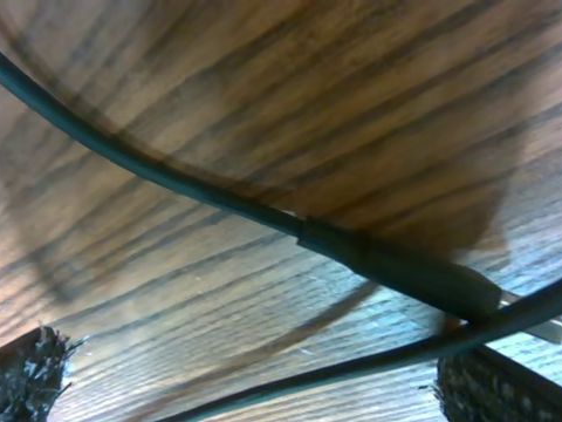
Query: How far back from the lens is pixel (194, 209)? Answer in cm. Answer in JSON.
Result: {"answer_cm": 8.3}
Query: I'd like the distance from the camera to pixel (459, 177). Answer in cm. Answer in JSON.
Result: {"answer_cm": 7.4}
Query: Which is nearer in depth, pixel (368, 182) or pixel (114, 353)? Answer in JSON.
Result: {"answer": "pixel (368, 182)"}
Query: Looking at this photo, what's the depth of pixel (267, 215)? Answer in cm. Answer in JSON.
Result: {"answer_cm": 8.0}
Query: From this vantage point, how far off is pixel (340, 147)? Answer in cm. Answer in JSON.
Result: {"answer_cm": 7.2}
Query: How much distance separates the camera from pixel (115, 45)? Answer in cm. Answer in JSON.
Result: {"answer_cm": 6.5}
